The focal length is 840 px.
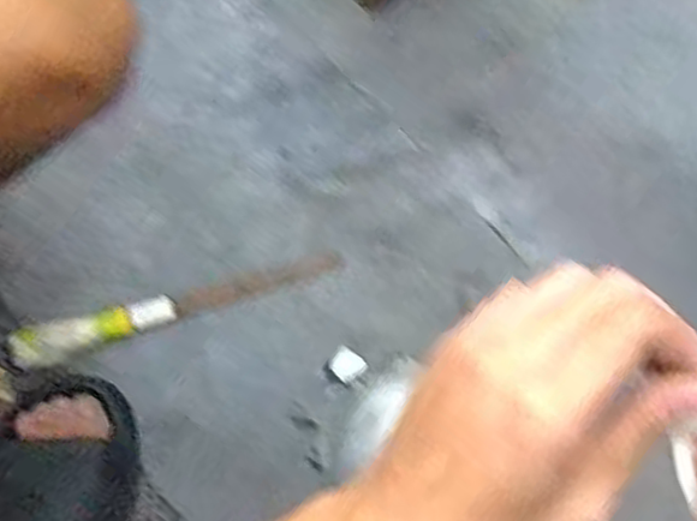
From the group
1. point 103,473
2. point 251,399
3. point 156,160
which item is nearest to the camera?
point 103,473

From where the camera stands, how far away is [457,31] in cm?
84.4

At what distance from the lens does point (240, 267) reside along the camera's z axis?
0.768 m

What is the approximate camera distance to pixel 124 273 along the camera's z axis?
29.71 inches

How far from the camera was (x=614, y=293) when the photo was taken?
0.972 ft

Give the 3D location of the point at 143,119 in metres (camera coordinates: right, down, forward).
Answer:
(-0.196, -0.134, 0.804)

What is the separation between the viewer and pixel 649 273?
29.71 inches

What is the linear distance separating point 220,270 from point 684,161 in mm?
449

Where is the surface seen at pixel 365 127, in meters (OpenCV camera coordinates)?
(0.016, -0.126, 0.813)

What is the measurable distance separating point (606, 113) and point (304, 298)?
13.60 inches

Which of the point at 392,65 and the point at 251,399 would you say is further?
the point at 392,65

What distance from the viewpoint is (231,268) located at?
0.767 meters

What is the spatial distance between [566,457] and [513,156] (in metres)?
0.556

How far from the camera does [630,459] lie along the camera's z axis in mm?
299

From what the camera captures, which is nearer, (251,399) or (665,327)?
(665,327)

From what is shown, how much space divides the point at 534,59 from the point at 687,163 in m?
0.179

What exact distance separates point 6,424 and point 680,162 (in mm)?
653

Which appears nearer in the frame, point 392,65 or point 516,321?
point 516,321

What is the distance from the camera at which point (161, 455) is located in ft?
2.294

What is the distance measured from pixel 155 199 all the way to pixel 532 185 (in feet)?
1.162

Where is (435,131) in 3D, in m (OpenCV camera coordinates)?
(0.082, -0.122, 0.810)

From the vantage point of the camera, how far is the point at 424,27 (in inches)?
33.34

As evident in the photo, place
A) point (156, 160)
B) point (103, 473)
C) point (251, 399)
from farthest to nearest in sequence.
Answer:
point (156, 160) → point (251, 399) → point (103, 473)
